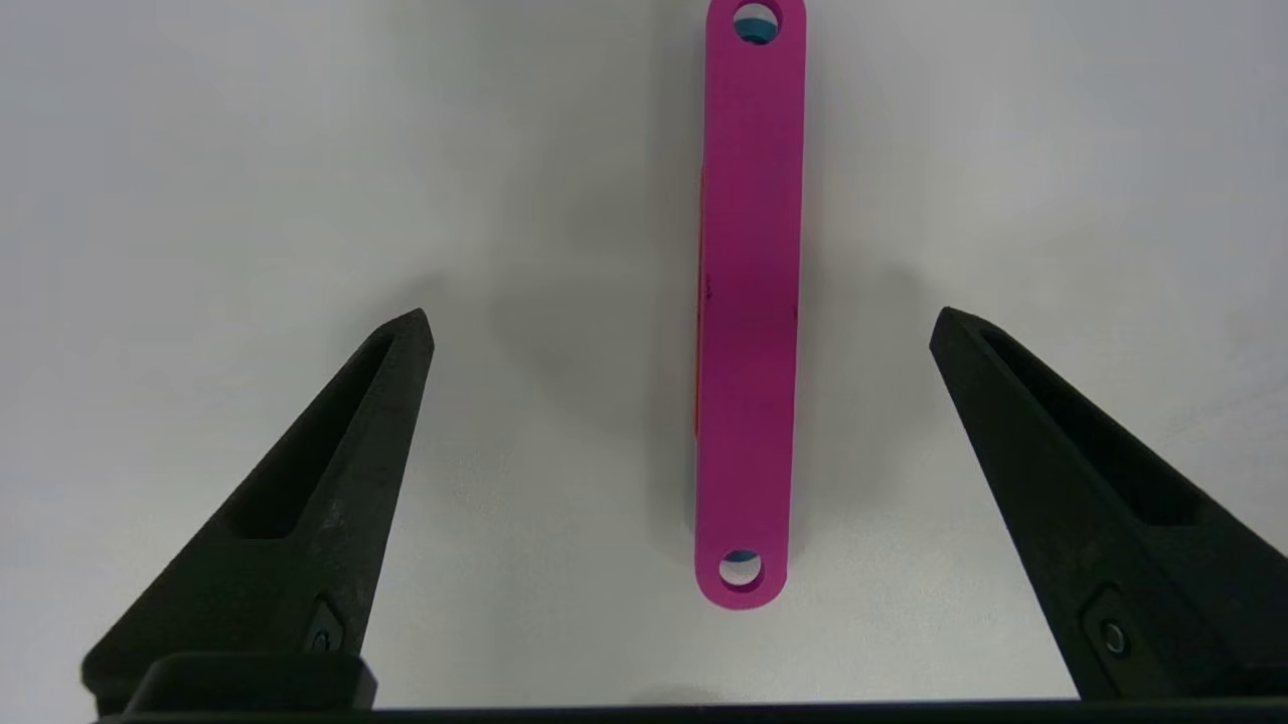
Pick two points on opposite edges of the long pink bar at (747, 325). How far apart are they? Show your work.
Real span ~ 11.6 cm
Edges: (739, 608), (756, 46)
Span in pixels = sqrt((756 - 739)**2 + (608 - 46)**2) = 562 px
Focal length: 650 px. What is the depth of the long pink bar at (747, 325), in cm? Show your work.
Depth = focal length * real span / span in pixels = 650 * 11.6 / 562 = 13.4 cm
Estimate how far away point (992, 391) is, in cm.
10.2
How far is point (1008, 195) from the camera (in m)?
0.14
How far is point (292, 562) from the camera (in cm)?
7.0
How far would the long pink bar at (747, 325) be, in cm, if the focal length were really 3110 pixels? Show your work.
Depth = focal length * real span / span in pixels = 3110 * 11.6 / 562 = 64.2 cm
